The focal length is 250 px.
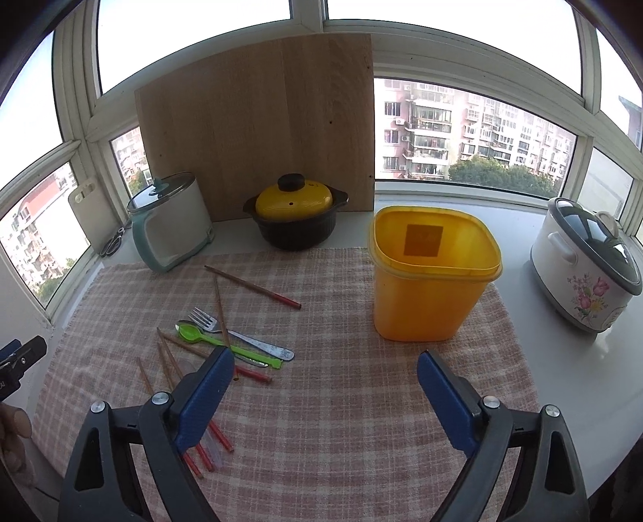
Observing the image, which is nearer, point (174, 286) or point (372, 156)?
point (174, 286)

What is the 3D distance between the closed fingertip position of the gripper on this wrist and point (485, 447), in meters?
0.10

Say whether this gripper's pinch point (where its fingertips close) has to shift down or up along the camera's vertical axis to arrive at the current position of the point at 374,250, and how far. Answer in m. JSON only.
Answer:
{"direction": "up", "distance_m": 0.064}

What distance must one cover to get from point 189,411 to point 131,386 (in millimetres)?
348

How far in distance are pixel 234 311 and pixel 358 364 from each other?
0.21 meters

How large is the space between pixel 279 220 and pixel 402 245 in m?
0.21

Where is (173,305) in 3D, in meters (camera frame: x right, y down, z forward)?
(-0.268, 0.048, 0.384)

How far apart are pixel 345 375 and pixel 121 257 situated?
0.66m

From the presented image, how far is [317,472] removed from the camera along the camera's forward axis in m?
0.20

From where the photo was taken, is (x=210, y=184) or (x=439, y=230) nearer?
(x=439, y=230)

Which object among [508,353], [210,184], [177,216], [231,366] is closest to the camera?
[231,366]

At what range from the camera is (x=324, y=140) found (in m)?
0.46

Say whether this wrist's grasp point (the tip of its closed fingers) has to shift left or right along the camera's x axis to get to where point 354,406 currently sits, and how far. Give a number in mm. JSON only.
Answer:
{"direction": "right", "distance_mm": 34}

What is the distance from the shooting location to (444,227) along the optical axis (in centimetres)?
29.1

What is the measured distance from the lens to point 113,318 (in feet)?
1.20

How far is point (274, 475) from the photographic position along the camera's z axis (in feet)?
0.66

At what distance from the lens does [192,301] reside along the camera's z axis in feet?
1.28

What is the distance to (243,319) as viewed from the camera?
357mm

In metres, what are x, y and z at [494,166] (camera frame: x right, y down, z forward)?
(0.508, -0.335, 0.552)

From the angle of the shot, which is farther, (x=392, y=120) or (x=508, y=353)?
(x=392, y=120)

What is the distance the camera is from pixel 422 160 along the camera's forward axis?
1.889 ft

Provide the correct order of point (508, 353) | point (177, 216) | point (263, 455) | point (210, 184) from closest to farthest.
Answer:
point (263, 455), point (508, 353), point (177, 216), point (210, 184)

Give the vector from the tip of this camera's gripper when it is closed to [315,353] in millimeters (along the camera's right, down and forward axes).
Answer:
(-12, 60, 183)

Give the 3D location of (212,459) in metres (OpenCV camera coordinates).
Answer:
(-0.129, 0.211, 0.210)

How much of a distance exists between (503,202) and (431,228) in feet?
1.74

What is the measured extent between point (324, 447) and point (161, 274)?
45.7 cm

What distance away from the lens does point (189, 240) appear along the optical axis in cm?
45.6
